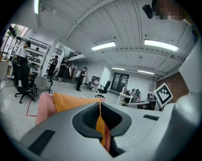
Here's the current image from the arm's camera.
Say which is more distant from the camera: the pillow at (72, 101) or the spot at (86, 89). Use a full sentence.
From the camera's viewpoint, the farther of the pillow at (72, 101) and the spot at (86, 89) is the spot at (86, 89).
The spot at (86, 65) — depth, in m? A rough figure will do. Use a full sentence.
The spot at (86, 65) sits 5.1 m from the camera.
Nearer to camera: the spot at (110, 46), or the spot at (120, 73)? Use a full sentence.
Of the two, the spot at (110, 46) and the spot at (120, 73), the one nearest the camera is the spot at (110, 46).
